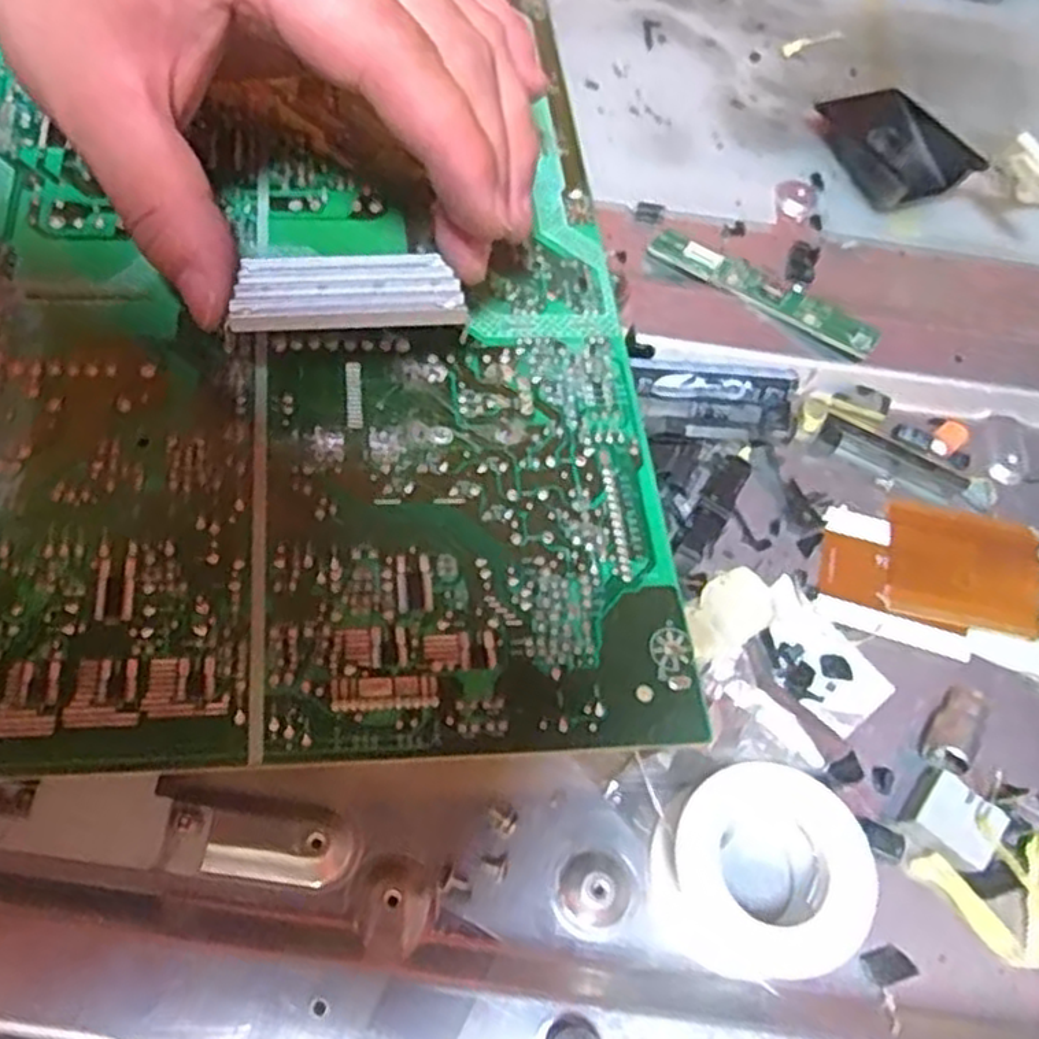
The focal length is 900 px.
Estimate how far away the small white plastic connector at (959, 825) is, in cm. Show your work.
Edges: (910, 788), (997, 851)
True size ≈ 2.6 cm
Size in pixels = √((997 − 910)² + (851 − 788)²) = 107 px
Distance = focal length × true size / size in pixels = 900 × 2.6 / 107 = 21.9 cm
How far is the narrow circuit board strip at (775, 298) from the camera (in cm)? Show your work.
Edges: (654, 237), (873, 348)
True size ≈ 7.6 cm
Size in pixels = √((873 − 654)² + (348 − 237)²) = 246 px
Distance = focal length × true size / size in pixels = 900 × 7.6 / 246 = 27.8 cm
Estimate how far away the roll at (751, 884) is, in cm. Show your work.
Edges: (651, 874), (879, 874)
True size ≈ 5.2 cm
Size in pixels = 879 − 651 = 228 px
Distance = focal length × true size / size in pixels = 900 × 5.2 / 228 = 20.5 cm
